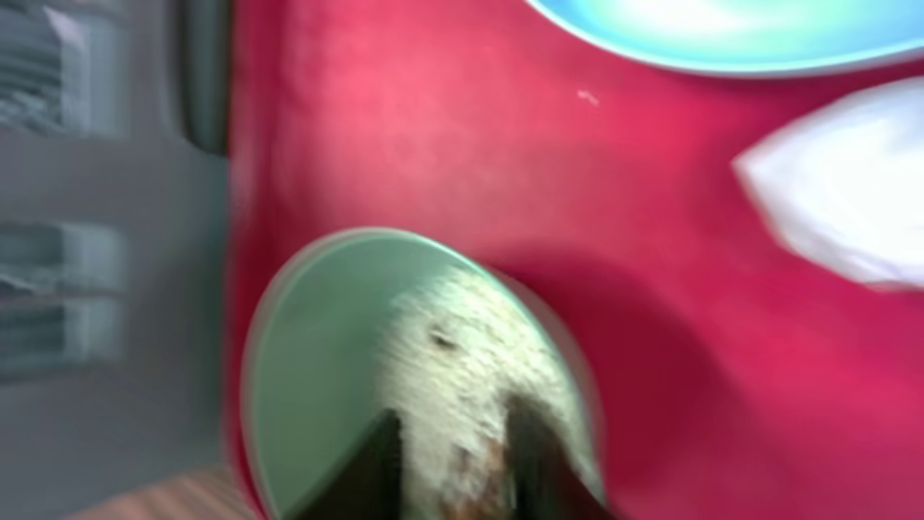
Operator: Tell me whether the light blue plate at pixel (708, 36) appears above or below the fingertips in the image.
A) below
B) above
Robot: B)
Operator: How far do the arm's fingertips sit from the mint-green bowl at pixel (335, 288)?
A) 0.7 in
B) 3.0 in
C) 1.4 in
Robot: B)
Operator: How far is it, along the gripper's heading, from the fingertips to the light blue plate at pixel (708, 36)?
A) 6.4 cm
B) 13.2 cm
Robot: A)
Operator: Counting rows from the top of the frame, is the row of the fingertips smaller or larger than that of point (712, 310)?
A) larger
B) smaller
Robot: A)
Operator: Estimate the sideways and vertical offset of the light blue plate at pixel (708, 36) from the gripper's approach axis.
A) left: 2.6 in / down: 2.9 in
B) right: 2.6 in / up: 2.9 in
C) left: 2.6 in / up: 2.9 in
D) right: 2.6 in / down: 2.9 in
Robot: B)
